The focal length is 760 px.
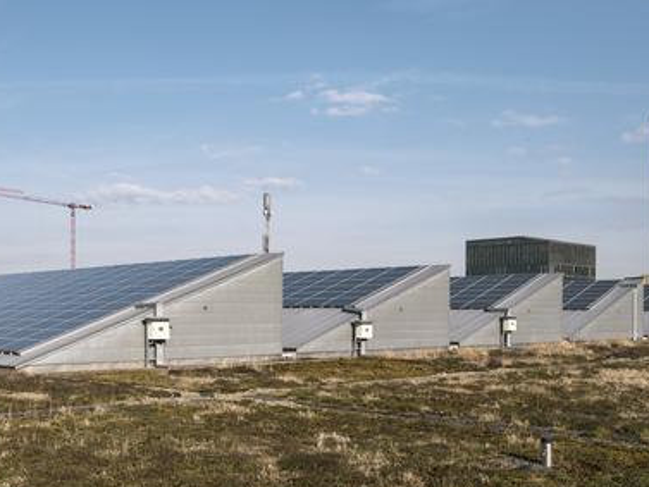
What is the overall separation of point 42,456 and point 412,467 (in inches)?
414

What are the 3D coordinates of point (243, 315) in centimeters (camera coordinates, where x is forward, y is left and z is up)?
(5534, 593, -531)

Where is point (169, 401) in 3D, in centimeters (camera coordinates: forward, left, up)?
(3343, 690, -706)

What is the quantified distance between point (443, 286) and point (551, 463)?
49.2m

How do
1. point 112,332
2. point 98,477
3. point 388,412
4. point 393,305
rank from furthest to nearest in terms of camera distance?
point 393,305, point 112,332, point 388,412, point 98,477

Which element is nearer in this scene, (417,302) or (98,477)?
(98,477)

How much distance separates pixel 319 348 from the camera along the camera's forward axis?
60589mm

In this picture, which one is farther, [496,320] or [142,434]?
[496,320]

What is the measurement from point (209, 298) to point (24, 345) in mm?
12605

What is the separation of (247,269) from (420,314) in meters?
19.9

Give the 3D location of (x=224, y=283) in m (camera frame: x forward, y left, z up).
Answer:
(54.28, 7.17, -2.86)

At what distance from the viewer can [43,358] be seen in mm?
45177

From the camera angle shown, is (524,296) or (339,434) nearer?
(339,434)

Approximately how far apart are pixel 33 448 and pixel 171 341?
2847 centimetres

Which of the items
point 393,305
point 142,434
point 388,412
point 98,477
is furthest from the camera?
point 393,305

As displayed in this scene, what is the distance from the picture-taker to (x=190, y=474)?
1955cm

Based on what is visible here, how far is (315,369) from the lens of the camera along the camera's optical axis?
51058 mm

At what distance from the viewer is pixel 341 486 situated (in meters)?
18.6

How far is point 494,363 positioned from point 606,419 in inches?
1079

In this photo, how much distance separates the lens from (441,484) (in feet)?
61.8

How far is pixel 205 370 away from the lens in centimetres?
4808

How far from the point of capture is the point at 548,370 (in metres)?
53.4

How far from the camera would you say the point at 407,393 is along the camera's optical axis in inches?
1536
